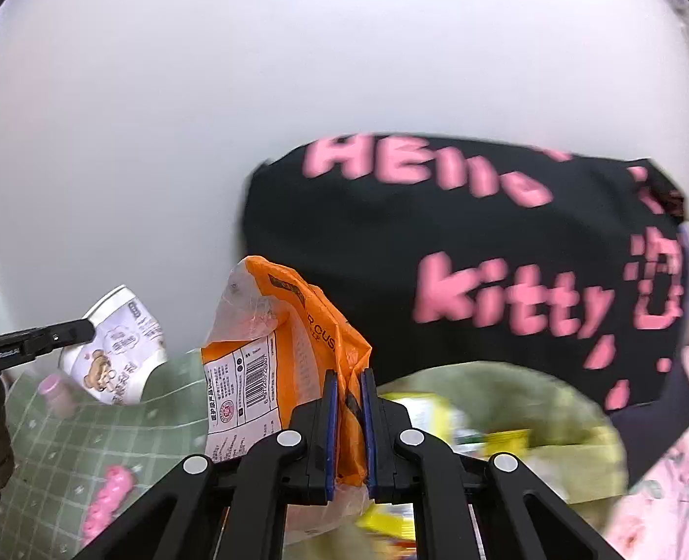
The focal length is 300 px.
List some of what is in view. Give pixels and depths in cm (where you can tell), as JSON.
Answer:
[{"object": "yellow-green bag", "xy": [568, 416], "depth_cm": 17.5}, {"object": "black cushion", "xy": [445, 249], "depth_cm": 27.4}, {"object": "orange wrapper", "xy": [288, 362], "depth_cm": 14.1}, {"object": "paper cup", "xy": [116, 362], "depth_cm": 18.0}, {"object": "pink tube", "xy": [55, 391]}]

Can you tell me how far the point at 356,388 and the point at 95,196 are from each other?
408mm

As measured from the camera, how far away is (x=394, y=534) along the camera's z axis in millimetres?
148

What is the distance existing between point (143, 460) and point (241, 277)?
333mm

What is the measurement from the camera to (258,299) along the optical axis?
0.501ft

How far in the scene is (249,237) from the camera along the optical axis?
1.039 feet

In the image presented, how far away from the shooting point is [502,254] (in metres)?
0.28

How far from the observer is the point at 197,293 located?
37.0 cm

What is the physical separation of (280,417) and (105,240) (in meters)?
0.37

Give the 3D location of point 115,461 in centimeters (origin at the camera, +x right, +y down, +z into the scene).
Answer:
(-31.1, 23.5, 26.6)

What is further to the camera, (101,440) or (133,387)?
(101,440)

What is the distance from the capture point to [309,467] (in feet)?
0.22

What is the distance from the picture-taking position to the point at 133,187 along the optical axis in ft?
0.98

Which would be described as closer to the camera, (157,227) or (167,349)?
(157,227)

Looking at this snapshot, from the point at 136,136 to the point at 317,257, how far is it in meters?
0.28

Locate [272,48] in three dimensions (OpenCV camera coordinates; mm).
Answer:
(-84, -273, 273)

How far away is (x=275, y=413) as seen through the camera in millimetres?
124

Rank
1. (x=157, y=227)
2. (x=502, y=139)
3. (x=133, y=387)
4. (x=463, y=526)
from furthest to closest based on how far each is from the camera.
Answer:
1. (x=502, y=139)
2. (x=157, y=227)
3. (x=133, y=387)
4. (x=463, y=526)
